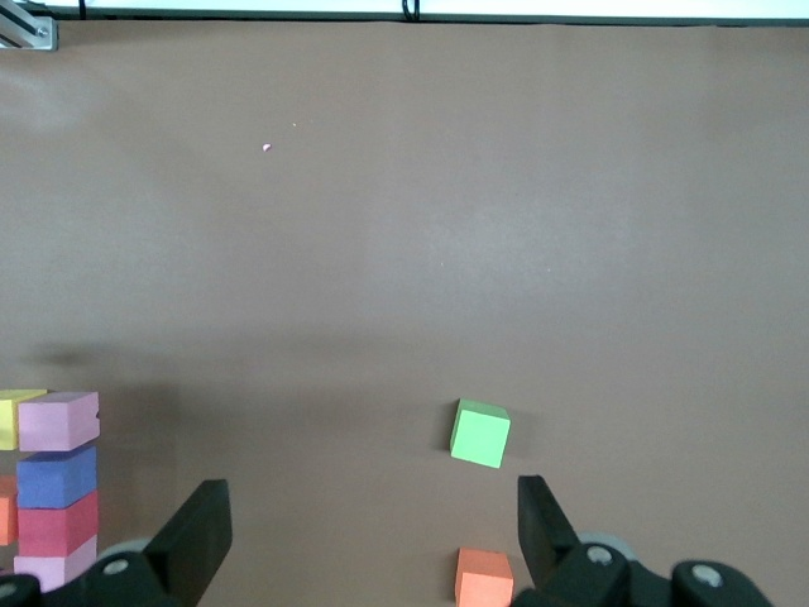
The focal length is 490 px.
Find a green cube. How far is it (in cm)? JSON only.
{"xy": [480, 434], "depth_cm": 58.4}
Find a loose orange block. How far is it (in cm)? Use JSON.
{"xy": [483, 578], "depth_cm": 59.4}
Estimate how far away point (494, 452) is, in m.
0.585
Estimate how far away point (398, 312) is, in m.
0.633
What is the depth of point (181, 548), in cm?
11.6
